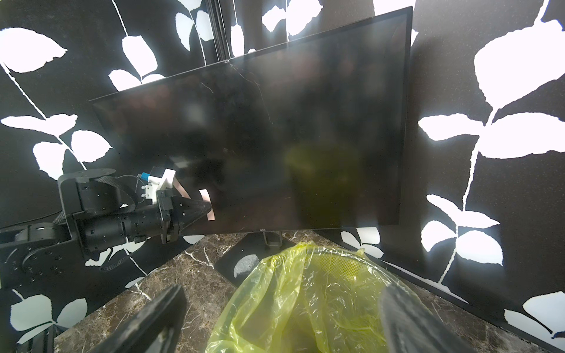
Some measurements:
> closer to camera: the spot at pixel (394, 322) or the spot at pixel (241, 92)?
The spot at pixel (394, 322) is closest.
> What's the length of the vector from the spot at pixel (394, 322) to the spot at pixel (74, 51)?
They're about 745 mm apart.
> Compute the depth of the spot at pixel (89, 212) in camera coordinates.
Around 283 mm.
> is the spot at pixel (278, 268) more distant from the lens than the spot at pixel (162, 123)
no
